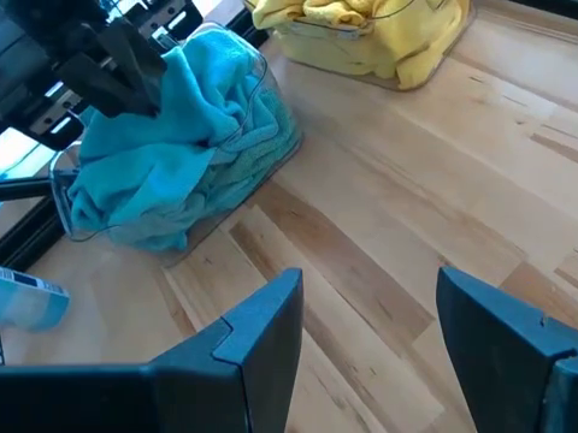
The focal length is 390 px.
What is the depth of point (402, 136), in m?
0.408
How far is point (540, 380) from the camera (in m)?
0.061
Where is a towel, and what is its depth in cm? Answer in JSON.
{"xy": [175, 166], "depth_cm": 35.6}
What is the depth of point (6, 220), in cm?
59.4
